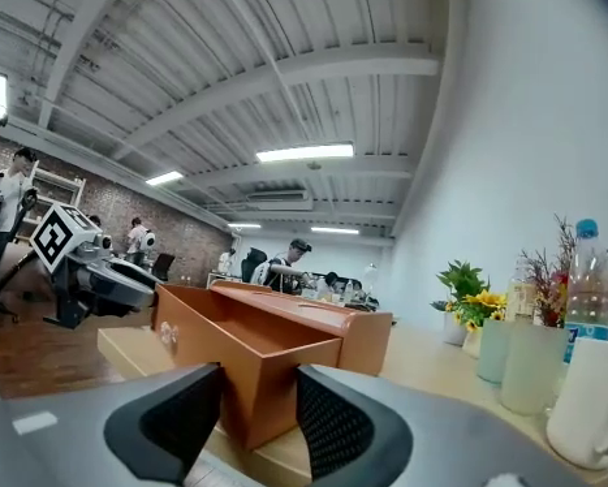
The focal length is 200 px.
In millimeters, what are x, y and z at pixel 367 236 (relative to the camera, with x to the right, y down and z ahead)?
(1716, -206, 5341)

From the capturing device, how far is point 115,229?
325.7 centimetres

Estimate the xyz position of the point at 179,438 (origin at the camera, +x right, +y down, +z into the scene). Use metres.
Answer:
(-0.046, 0.078, 0.045)

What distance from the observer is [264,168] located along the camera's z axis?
3625 mm

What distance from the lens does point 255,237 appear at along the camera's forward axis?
208.58 inches

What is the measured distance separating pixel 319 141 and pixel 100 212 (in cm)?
472.0

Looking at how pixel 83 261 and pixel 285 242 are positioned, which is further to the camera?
pixel 285 242

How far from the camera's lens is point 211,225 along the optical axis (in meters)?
5.976

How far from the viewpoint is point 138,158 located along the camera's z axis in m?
3.264

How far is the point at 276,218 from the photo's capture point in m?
5.212

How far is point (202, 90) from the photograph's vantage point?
2.016 meters

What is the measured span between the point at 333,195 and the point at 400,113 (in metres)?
2.675

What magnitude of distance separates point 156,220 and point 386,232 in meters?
6.172

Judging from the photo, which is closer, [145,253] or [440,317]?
[440,317]

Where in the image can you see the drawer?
(262,332)

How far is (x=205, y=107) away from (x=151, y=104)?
1.120 metres

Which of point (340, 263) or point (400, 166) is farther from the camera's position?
point (340, 263)

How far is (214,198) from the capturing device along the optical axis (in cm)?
457.4
